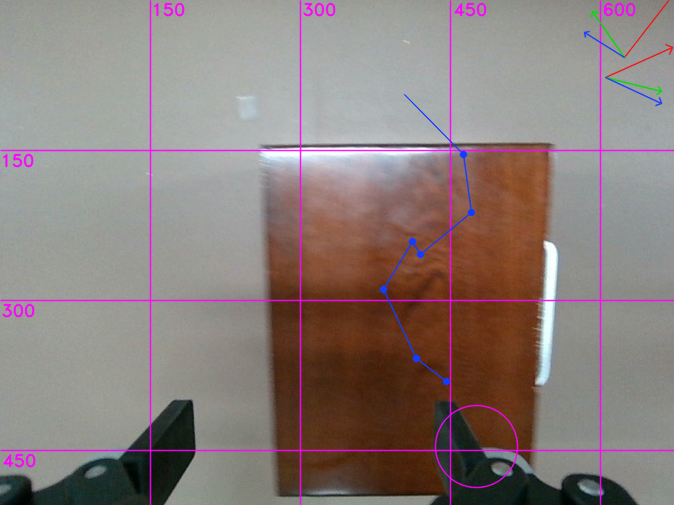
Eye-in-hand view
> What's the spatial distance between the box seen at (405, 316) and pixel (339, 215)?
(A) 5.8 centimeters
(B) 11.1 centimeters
B
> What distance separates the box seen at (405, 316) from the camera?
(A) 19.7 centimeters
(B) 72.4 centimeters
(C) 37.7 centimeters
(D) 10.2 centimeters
C
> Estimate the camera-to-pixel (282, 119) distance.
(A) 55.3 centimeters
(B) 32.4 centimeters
A
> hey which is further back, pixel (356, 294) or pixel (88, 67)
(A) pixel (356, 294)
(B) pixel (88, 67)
B
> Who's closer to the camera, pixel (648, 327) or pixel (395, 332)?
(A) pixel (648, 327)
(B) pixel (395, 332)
B
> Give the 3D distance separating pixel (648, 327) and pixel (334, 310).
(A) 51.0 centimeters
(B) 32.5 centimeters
A
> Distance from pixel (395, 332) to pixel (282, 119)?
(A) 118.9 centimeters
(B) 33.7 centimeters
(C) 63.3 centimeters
B
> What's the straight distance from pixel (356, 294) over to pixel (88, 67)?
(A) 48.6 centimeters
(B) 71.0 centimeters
A
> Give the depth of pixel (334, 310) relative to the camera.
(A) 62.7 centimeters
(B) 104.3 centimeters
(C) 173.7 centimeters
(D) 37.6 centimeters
D
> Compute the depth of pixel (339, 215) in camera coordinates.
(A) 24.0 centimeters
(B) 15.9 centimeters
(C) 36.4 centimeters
C
